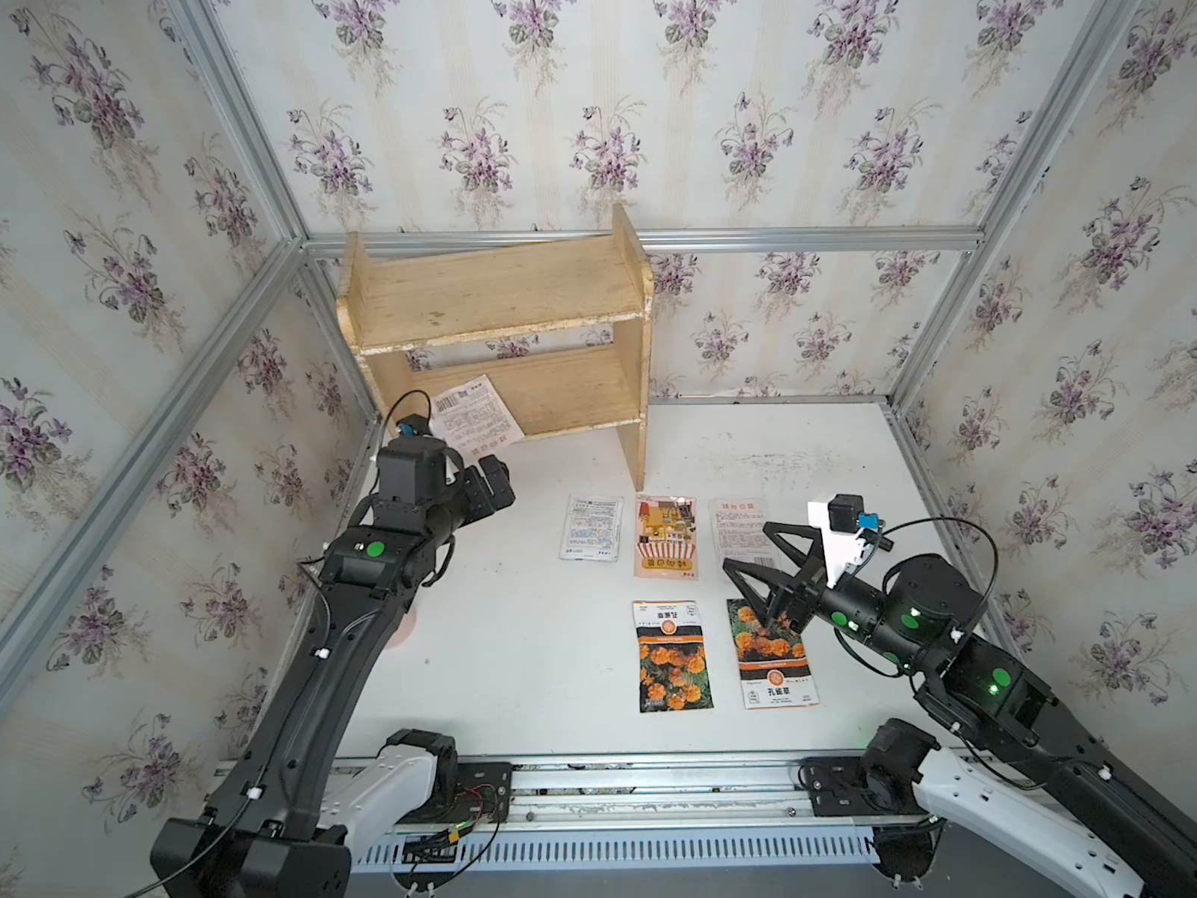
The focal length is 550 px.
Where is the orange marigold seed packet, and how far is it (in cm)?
(673, 673), 84.6 cm
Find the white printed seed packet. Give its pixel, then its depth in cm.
(593, 523), 102.2 cm
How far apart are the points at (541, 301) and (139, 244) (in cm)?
48.4
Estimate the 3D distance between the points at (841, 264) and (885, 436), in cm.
39.0
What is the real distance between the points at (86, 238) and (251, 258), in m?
0.275
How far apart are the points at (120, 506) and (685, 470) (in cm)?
85.5
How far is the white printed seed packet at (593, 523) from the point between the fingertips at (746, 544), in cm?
43.3
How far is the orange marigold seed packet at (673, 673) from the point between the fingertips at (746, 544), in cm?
32.0
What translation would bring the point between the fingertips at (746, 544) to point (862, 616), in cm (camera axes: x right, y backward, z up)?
9.4, 9.3, -5.6
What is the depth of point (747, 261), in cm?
103.2
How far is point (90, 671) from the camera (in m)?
0.601
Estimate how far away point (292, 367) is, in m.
0.949
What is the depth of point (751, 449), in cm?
115.0
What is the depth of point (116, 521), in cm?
58.4
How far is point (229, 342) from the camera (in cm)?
75.5
